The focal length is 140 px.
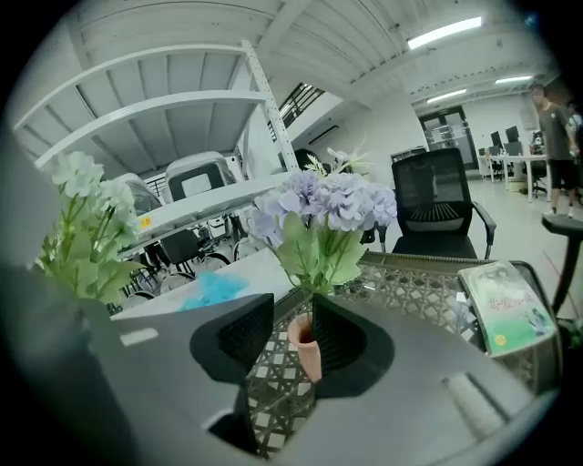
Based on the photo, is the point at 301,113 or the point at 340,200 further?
the point at 301,113

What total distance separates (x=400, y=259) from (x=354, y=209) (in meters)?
0.412

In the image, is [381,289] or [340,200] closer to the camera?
[340,200]

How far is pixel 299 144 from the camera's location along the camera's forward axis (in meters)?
4.337

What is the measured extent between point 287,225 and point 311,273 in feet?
0.176

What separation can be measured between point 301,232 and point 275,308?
33.2 centimetres

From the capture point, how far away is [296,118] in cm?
328.8

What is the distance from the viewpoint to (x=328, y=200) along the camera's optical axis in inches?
3.97

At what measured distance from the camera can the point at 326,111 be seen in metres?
2.665

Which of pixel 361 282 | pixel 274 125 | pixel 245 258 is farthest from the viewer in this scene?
pixel 245 258

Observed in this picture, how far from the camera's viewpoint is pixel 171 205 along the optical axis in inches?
12.76

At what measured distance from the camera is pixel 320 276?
136mm

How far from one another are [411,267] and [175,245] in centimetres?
209.6

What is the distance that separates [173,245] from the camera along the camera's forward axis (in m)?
1.379

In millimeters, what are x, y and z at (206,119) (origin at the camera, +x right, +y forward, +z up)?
(-420, 499, 530)

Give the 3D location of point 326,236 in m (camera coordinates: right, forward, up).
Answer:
(0.030, 0.118, -0.007)

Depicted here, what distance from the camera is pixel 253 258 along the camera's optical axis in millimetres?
952

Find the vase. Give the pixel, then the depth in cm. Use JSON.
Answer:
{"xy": [309, 350], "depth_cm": 11.7}
